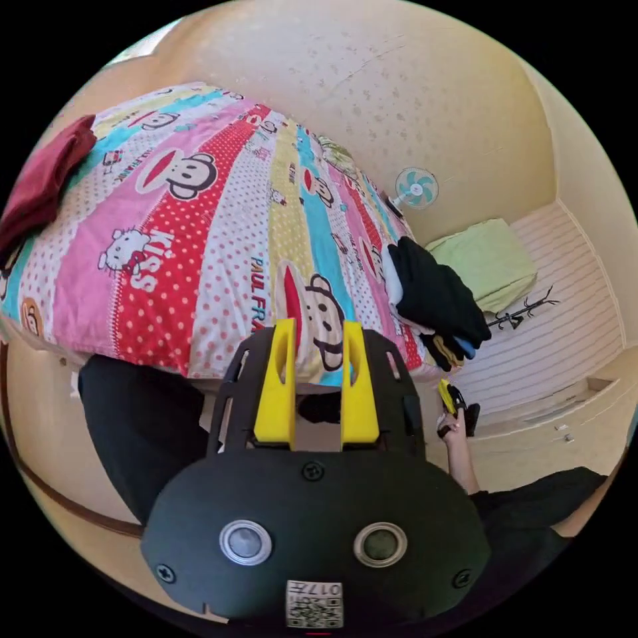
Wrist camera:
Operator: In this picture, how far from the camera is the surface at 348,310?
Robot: 45 centimetres.
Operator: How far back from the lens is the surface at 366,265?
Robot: 62 centimetres.
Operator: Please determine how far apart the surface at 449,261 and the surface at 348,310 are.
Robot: 212 centimetres.
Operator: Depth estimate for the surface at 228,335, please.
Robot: 25 centimetres.
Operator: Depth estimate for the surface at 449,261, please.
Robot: 183 centimetres.
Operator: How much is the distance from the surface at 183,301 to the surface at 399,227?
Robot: 147 centimetres.
